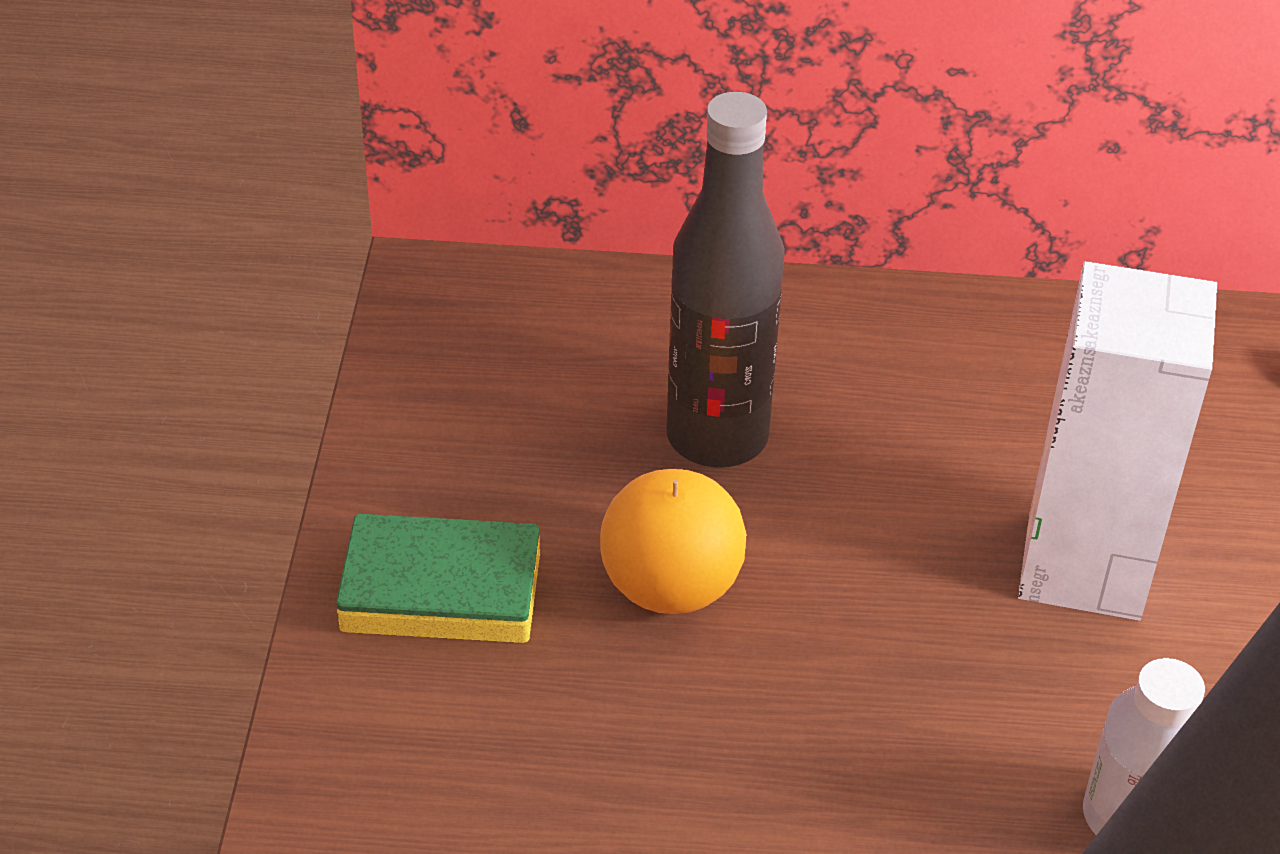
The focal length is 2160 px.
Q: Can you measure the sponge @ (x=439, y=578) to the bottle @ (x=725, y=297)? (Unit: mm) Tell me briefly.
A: Roughly 212mm.
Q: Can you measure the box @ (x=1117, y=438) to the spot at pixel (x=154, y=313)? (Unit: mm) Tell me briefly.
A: Roughly 1539mm.
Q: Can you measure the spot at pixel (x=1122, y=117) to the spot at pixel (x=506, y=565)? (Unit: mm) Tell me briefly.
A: Roughly 484mm.
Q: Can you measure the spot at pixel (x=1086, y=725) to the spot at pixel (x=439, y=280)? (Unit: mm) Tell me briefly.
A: Roughly 491mm.
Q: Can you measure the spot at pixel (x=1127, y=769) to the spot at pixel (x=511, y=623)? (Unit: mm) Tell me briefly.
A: Roughly 323mm.
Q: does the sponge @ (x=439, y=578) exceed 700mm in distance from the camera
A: Yes.
